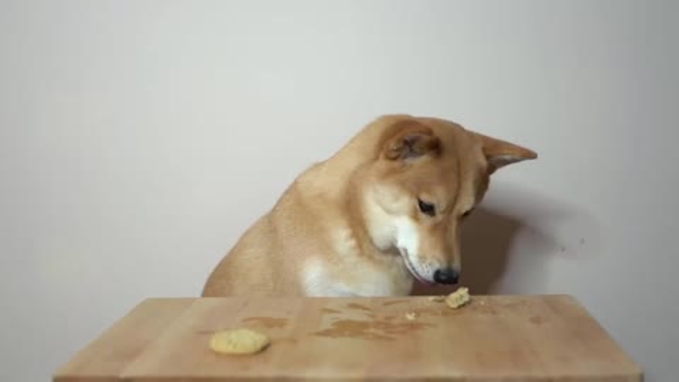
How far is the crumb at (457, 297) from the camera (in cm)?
111.1
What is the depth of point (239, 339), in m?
0.905
